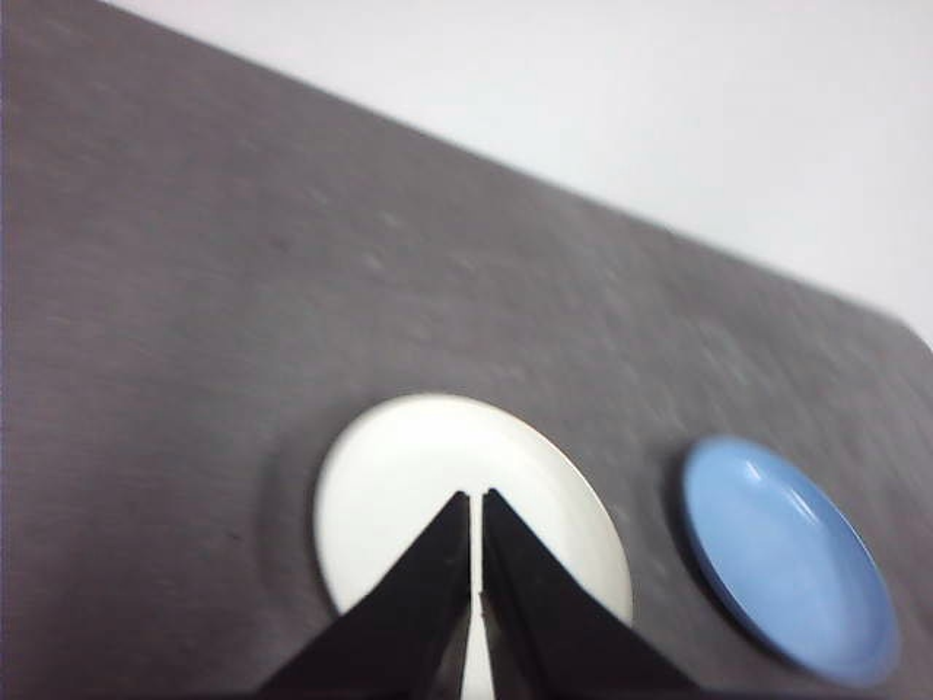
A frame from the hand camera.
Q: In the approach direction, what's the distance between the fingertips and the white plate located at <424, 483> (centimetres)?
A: approx. 25.9 cm
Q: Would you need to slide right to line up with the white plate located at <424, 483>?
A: no
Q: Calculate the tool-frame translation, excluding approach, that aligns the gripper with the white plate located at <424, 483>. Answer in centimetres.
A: 3.4 cm left; 15.5 cm down
